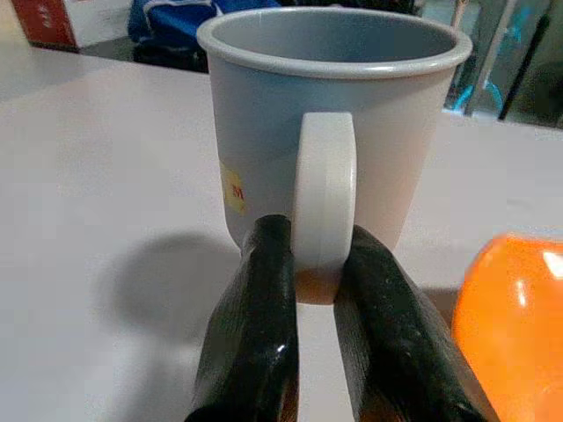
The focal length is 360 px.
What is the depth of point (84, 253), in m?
0.245
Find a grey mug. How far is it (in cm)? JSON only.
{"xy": [333, 115], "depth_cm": 9.4}
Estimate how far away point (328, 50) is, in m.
0.168
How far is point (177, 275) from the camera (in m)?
0.233
